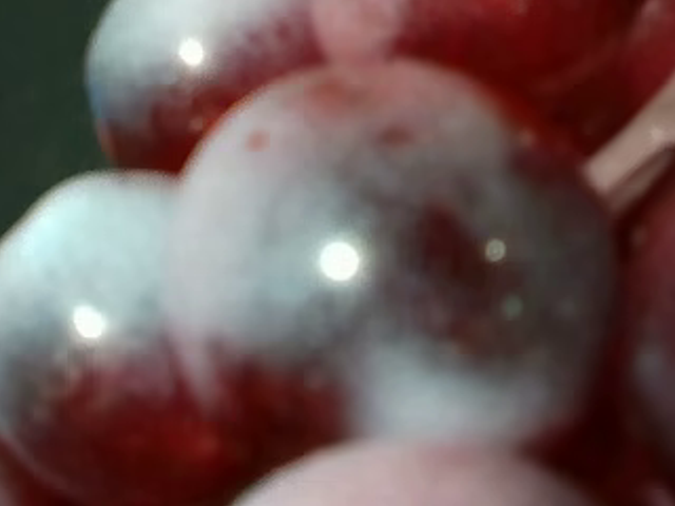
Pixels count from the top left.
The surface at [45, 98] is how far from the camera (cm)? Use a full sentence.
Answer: Measured from the camera, the surface at [45, 98] is 40.0 cm away.
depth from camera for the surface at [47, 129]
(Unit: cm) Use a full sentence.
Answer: From the lens, the surface at [47, 129] is about 39.2 cm away.
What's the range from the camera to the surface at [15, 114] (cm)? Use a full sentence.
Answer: The surface at [15, 114] is at a depth of 39.6 cm.
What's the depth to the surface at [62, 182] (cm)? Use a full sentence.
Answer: The distance from the camera to the surface at [62, 182] comes out to 38.1 cm.
